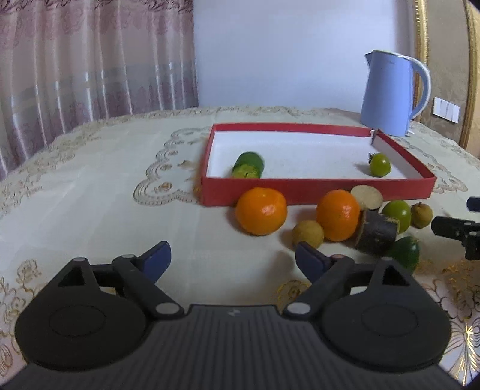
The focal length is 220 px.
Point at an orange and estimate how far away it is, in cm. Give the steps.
Location: (260, 211)
Opposite edges: (234, 211), (287, 211)
Span in pixels = 287 - 234 = 53 px
True span ≈ 4.6 cm
Distance = focal length * true span / span in pixels = 220 * 4.6 / 53 = 19.1 cm
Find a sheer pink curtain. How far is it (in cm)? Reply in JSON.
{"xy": [90, 66], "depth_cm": 65.6}
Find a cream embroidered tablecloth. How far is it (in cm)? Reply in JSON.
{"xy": [90, 192], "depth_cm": 25.6}
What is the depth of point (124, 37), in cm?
72.4
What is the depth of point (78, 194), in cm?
25.1
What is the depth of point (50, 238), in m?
0.177
